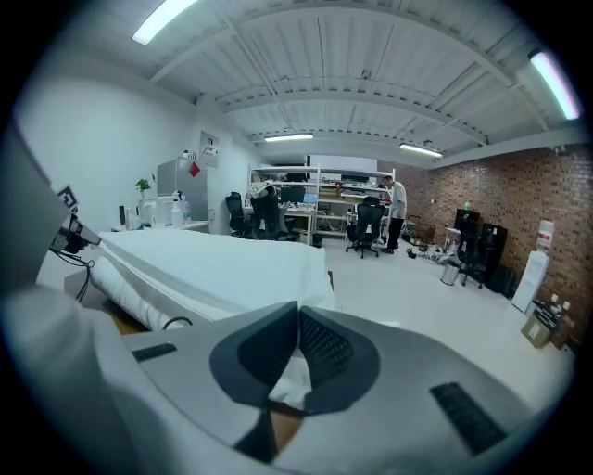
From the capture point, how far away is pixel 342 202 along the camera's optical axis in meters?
3.199

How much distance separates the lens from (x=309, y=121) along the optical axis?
8.705ft

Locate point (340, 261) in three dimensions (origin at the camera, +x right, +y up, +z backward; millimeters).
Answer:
(703, -424, -2260)

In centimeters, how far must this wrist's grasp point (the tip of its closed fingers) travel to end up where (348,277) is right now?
188.1

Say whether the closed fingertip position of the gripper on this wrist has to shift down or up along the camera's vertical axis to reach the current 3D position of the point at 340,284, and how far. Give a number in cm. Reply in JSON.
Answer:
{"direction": "down", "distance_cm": 54.6}

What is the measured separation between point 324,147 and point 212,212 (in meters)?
3.301

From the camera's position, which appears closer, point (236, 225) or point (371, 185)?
point (236, 225)

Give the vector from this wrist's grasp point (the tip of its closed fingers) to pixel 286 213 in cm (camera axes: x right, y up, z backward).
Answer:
(-21.8, 47.1, -249.4)

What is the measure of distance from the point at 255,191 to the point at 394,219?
2.688 m

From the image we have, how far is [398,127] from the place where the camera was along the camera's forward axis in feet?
7.090

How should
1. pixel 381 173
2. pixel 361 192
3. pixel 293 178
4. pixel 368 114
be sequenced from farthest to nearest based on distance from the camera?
pixel 293 178, pixel 361 192, pixel 381 173, pixel 368 114

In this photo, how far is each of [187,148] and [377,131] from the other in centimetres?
387.0

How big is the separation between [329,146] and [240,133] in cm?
237.4

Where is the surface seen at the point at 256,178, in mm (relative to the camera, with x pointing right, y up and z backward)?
(-1181, 1594, -3617)

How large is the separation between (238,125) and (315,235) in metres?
3.245

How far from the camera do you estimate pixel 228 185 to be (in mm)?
2581

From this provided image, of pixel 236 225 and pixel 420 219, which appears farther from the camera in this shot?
pixel 420 219

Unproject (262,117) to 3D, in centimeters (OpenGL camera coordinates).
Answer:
(-79.7, 262.5, -247.8)

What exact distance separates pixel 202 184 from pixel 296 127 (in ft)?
8.917

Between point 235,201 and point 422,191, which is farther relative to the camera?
point 422,191

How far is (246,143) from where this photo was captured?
3.231 meters

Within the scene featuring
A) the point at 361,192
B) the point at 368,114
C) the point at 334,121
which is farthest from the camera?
the point at 361,192

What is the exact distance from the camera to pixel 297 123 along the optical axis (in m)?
2.774

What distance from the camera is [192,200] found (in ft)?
4.924

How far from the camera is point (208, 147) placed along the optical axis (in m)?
1.881

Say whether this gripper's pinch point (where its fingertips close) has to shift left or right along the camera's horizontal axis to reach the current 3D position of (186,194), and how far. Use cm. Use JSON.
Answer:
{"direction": "left", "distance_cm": 137.2}

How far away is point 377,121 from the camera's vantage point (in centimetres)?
220.3
